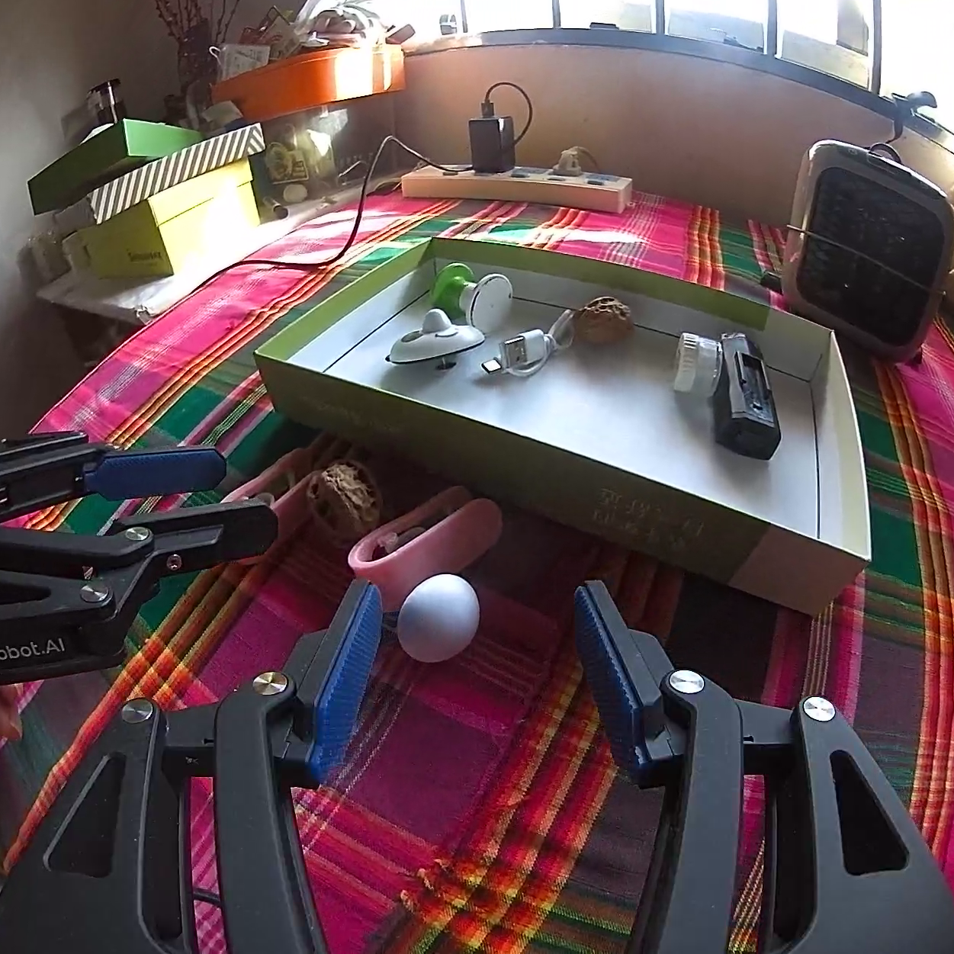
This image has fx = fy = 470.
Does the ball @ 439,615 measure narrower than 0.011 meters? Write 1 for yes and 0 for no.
0
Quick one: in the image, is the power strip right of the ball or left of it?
right
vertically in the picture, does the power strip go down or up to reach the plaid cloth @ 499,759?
down
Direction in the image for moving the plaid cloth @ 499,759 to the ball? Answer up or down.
up
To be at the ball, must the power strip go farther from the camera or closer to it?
closer
